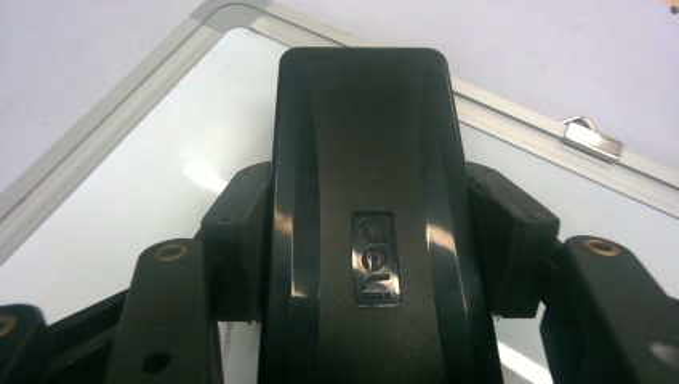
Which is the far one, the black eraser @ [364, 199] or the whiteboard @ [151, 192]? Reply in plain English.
The whiteboard lies farther out.
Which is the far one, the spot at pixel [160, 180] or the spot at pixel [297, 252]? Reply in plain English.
The spot at pixel [160, 180] lies farther out.
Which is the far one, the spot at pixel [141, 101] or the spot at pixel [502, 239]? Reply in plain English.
The spot at pixel [141, 101] lies farther out.
